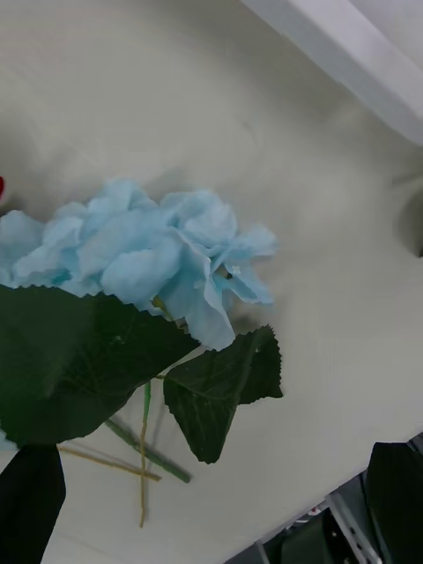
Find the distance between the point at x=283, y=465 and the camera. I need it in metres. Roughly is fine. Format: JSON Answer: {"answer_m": 0.28}
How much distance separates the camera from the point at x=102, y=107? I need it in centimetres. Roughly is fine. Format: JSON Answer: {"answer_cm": 17}
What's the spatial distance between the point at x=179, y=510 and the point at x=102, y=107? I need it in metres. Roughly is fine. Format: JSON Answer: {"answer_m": 0.33}
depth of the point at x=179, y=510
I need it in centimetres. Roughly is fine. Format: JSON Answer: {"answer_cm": 31}
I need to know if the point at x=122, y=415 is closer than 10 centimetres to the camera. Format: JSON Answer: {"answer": false}
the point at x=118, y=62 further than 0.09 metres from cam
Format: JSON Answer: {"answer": true}
